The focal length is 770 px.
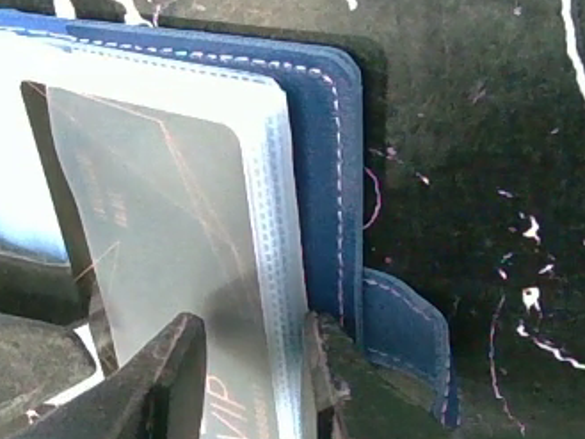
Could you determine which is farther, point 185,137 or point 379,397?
point 185,137

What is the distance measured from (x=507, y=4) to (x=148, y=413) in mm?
74

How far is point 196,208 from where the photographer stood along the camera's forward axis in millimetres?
145

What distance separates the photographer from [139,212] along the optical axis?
15.3cm

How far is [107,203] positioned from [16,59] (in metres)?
0.032

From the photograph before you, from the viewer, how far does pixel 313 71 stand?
125 millimetres

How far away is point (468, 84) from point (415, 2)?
1.5 centimetres

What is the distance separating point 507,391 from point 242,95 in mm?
73

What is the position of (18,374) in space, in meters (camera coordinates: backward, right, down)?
(-0.155, -0.056, 0.031)

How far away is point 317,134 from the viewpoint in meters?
0.131

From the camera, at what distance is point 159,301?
6.43 inches

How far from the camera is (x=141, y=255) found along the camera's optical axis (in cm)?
15.8

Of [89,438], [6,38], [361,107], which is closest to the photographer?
[89,438]

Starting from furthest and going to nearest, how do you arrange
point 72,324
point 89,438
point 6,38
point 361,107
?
point 72,324 > point 6,38 > point 361,107 > point 89,438

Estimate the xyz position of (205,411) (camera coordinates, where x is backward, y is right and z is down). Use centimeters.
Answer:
(-17.6, -2.0, 4.4)

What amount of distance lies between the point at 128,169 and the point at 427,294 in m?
0.061

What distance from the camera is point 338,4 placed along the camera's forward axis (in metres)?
0.120

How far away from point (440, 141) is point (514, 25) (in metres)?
0.022

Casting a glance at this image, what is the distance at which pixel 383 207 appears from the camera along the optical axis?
13.5cm

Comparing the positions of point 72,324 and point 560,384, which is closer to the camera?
point 560,384

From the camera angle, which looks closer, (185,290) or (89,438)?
(89,438)

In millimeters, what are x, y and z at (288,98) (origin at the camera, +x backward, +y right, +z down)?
(-130, -1, -20)

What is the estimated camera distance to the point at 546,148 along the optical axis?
11.6 cm
